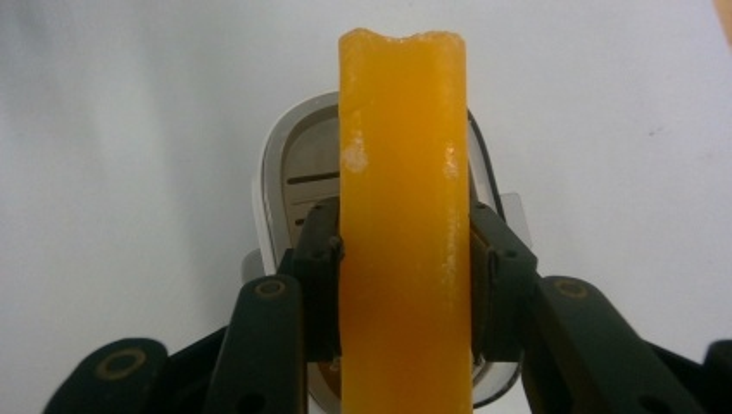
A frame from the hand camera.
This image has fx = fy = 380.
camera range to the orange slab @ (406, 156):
81 millimetres
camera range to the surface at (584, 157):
187 millimetres
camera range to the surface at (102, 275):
181 millimetres
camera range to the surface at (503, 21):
193 millimetres
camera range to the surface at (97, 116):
188 millimetres
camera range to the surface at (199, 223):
183 millimetres
